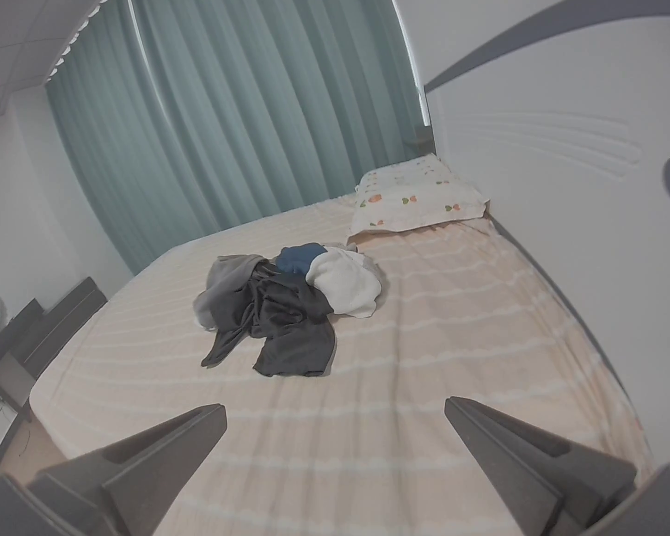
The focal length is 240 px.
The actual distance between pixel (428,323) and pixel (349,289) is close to 6.3 in.
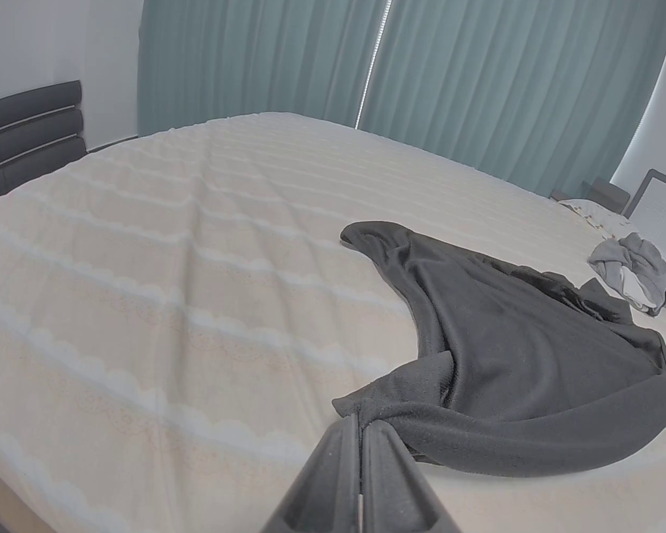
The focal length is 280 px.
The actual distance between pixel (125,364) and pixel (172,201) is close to 9.3 in.
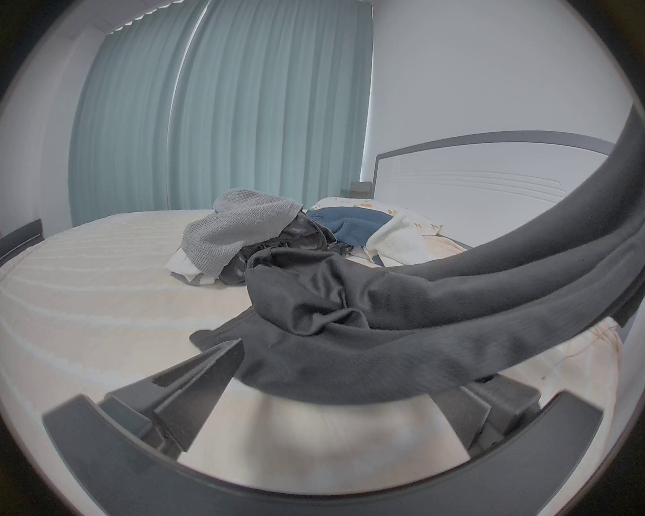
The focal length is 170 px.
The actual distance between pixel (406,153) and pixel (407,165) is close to 3.1 in.
